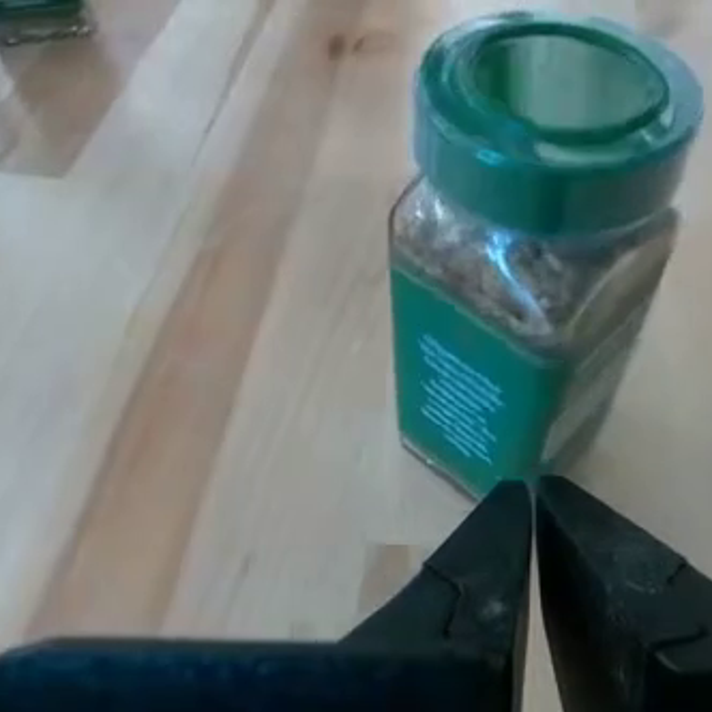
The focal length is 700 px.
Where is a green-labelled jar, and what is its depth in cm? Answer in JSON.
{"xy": [532, 224], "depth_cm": 10.5}
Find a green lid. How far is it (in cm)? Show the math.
Pixel: (556, 99)
Edges: (417, 119), (696, 129)
Apparent size = √((696 - 417)² + (129 - 119)²) = 279 px
Actual size ≈ 4.2 cm
Depth = focal length · actual size / apparent size = 700 · 4.2 / 279 = 10.5 cm
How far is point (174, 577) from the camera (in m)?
0.166
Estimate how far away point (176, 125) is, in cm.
27.0
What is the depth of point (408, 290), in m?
0.131
